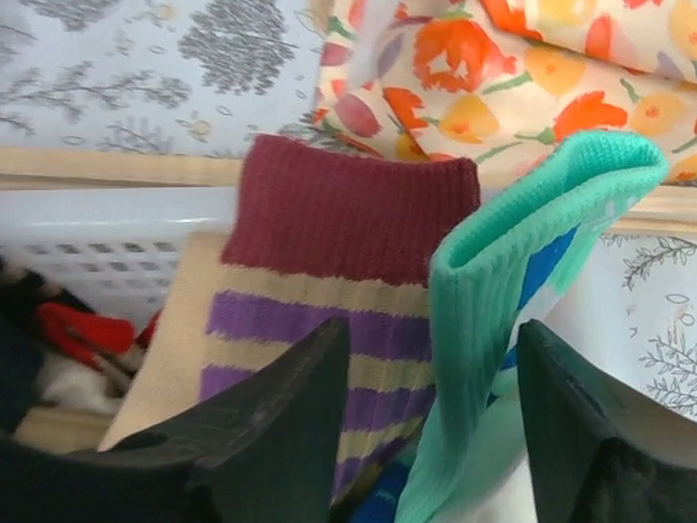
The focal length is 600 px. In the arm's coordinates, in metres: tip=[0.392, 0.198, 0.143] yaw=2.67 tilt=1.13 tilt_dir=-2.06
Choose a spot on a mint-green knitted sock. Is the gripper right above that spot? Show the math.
Mint-green knitted sock: pixel (510, 257)
Where the gripper would land: (432, 334)
Offset right in the picture ≈ 0.014 m
Offset up in the picture ≈ 0.010 m
Picture right, in the arm's axes = (cos(yaw), sin(yaw)) = (cos(2.67), sin(2.67)) = (-0.891, 0.454)
Picture up, in the arm's axes = (-sin(yaw), cos(yaw)) = (-0.454, -0.891)
Move = offset right × picture right + offset up × picture up = 0.014 × (-0.891, 0.454) + 0.010 × (-0.454, -0.891) = (-0.017, -0.003) m
Goal = tip + move = (0.392, 0.198) + (-0.017, -0.003) = (0.375, 0.195) m
Length of the move = √((-0.017)² + (-0.003)²) = 0.017 m
Lined up (within 0.02 m)? 0.017 < 0.02, so yes
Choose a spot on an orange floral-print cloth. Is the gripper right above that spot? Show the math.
Orange floral-print cloth: pixel (693, 32)
Where the gripper would land: (432, 334)
Offset right in the picture ≈ 0.113 m
Offset up in the picture ≈ 0.137 m
Picture right, in the arm's axes = (cos(yaw), sin(yaw)) = (cos(2.67), sin(2.67)) = (-0.891, 0.454)
Picture up, in the arm's axes = (-sin(yaw), cos(yaw)) = (-0.454, -0.891)
Move = offset right × picture right + offset up × picture up = 0.113 × (-0.891, 0.454) + 0.137 × (-0.454, -0.891) = (-0.163, -0.071) m
Goal = tip + move = (0.392, 0.198) + (-0.163, -0.071) = (0.229, 0.127) m
Length of the move = √((-0.163)² + (-0.071)²) = 0.178 m
Lined up (within 0.02 m)? 0.178 ≥ 0.02, so no
